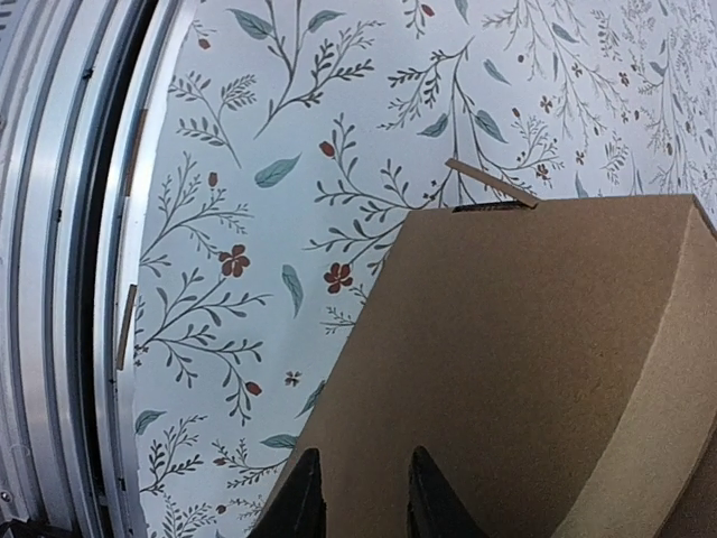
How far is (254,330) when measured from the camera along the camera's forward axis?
0.22 meters

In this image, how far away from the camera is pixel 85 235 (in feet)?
0.66

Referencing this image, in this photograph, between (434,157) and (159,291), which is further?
(434,157)

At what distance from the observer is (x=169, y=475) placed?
8.37 inches

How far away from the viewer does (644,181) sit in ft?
1.01

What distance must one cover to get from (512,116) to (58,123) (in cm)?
31.2

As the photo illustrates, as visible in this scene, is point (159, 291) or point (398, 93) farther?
point (398, 93)

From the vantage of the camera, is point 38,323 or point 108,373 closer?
point 38,323

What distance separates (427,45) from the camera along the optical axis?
233 millimetres

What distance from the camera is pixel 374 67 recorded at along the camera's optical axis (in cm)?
22.4

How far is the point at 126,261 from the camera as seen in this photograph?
20.9 cm

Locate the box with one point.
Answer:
(527,359)

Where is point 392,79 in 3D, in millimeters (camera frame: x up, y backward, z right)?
(122, -228, 21)

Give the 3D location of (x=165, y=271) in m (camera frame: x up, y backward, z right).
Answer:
(-0.003, -0.203, -0.113)

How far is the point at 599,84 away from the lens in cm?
28.2

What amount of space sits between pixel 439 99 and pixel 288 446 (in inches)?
10.04

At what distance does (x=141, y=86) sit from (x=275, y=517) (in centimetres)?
24.3
